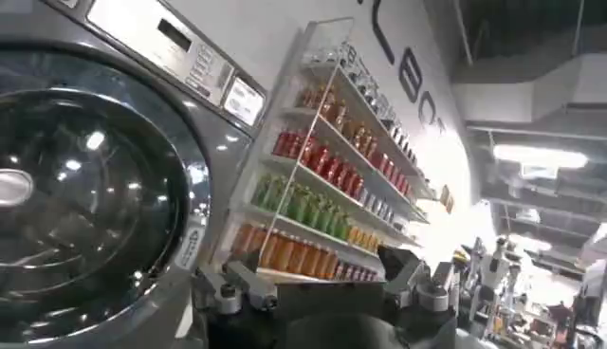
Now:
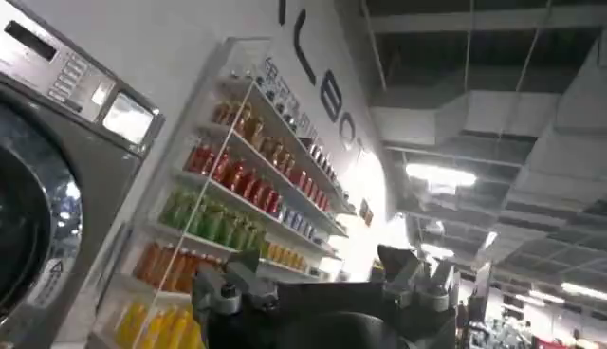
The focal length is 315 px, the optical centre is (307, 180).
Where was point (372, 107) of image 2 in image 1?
[454, 84]
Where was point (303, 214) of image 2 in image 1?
[383, 199]
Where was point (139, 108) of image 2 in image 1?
[252, 91]
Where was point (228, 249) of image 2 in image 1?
[313, 231]
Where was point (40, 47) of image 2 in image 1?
[180, 40]
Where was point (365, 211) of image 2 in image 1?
[446, 198]
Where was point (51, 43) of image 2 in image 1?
[188, 35]
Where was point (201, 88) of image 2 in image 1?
[286, 75]
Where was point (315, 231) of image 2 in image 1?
[395, 216]
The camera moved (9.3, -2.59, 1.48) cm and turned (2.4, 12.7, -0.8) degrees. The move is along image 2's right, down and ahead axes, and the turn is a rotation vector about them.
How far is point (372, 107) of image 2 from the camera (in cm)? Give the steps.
Match in image 1: (454, 84)
Lens distortion: small
With the camera's turn undone = (454, 84) rotated by (-2.4, -12.7, 0.8) degrees = (376, 106)
Disparity in x = 376 − 372 = 4 px, too small to triangulate
Depth by eye ≈ 524.3 cm
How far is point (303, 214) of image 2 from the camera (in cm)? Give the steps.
Match in image 1: (383, 199)
Lens distortion: small
With the camera's turn undone = (383, 199) rotated by (-2.4, -12.7, 0.8) degrees = (312, 212)
Disparity in x = 312 − 303 = 9 px, too small to triangulate
Depth by eye ≈ 342.9 cm
